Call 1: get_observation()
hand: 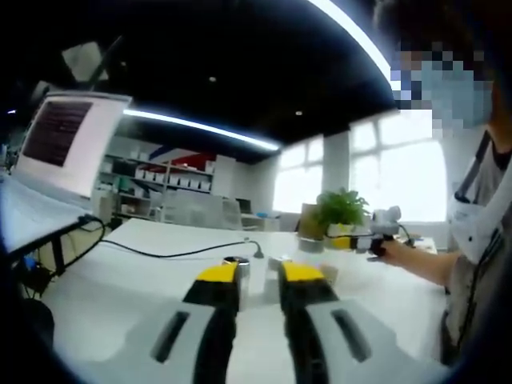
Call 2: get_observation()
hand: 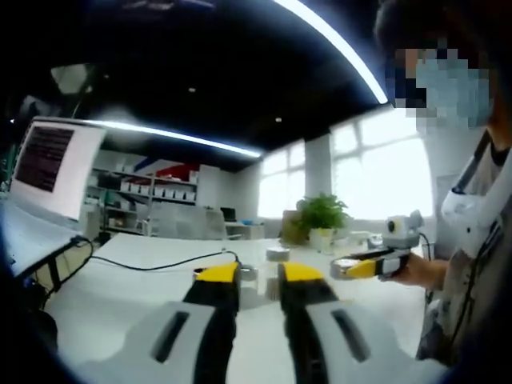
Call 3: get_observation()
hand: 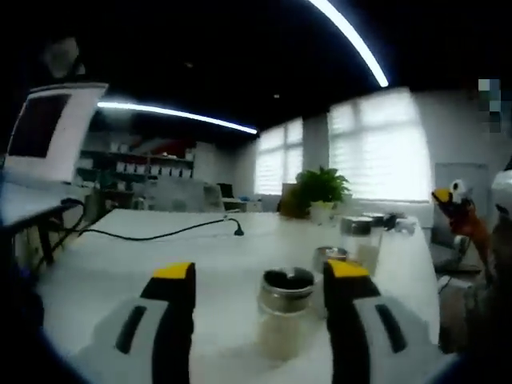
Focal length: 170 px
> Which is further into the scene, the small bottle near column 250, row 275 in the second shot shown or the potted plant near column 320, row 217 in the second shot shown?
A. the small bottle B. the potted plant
B
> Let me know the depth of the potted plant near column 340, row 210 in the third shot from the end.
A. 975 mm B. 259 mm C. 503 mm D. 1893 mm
A
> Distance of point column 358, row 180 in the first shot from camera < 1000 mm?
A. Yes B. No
B
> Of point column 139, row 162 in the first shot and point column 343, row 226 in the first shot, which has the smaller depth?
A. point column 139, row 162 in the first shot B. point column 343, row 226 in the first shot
B
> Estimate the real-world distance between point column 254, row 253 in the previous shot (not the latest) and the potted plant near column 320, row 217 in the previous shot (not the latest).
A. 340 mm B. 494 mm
B
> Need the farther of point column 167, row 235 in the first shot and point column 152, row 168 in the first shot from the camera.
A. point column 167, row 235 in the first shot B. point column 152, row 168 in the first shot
B
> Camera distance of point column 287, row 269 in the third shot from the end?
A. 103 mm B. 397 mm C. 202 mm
A
